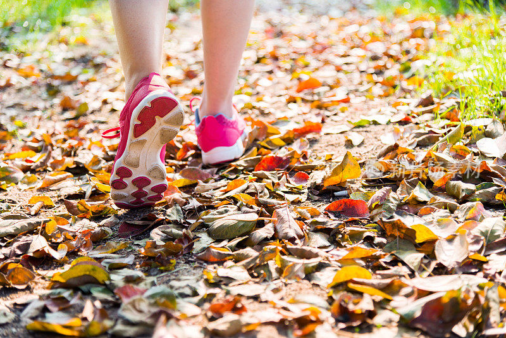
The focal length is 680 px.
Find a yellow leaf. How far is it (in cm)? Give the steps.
Location: (82, 273)
Endpoints: (51, 277), (105, 270)
Apparent size = sqrt((105 - 51)**2 + (277 - 270)**2) = 54 px
True size ~ 7.9 cm
Distance from the camera = focal length * true size / apparent size = 680 * 7.9 / 54 = 99.5 cm
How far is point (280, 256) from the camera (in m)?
1.013
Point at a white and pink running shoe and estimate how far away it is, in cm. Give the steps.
Location: (143, 143)
Endpoints: (129, 208), (157, 74)
Apparent size = sqrt((157 - 129)**2 + (208 - 74)**2) = 137 px
True size ~ 23.2 cm
Distance from the camera = focal length * true size / apparent size = 680 * 23.2 / 137 = 115.2 cm
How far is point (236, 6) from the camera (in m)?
1.271
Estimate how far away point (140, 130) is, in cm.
112.3
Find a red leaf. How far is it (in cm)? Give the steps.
Location: (349, 207)
Endpoints: (327, 206), (368, 209)
Apparent size = sqrt((368 - 327)**2 + (209 - 206)**2) = 41 px
True size ~ 7.0 cm
Distance from the camera = focal length * true size / apparent size = 680 * 7.0 / 41 = 116.1 cm
